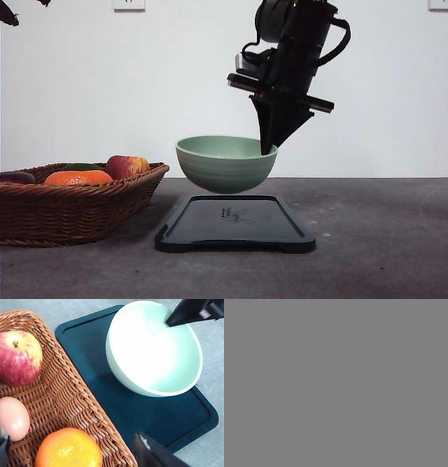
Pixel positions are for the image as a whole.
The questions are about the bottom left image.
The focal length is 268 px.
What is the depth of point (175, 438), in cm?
39.8
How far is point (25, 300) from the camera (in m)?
0.50
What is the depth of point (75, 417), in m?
0.36
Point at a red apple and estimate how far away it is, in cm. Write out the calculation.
Position in the image: (15, 358)
Opposite edges: (16, 330), (16, 386)
Apparent size = 386 − 330 = 56 px
True size ≈ 7.6 cm
Distance from the camera = focal length × true size ÷ apparent size = 268 × 7.6 ÷ 56 = 36.4 cm
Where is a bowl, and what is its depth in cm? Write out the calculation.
Position in the image: (153, 351)
Opposite edges: (105, 348), (201, 348)
Apparent size = 201 − 105 = 96 px
True size ≈ 14.1 cm
Distance from the camera = focal length × true size ÷ apparent size = 268 × 14.1 ÷ 96 = 39.4 cm
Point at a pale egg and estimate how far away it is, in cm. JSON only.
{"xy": [11, 418], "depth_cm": 32.7}
